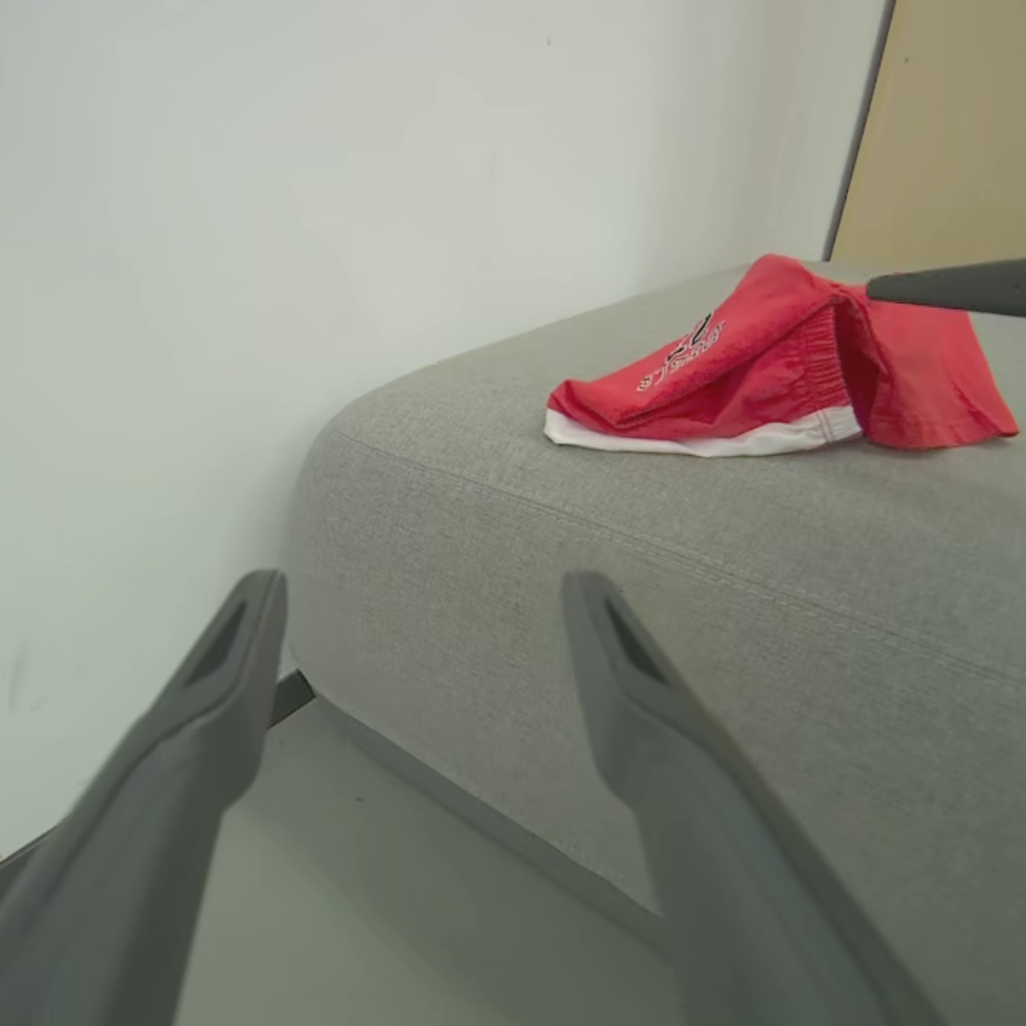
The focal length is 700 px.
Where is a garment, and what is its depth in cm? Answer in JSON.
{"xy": [814, 365], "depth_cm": 35.8}
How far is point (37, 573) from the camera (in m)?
0.43
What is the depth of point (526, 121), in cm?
64.6
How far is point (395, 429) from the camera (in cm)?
46.5
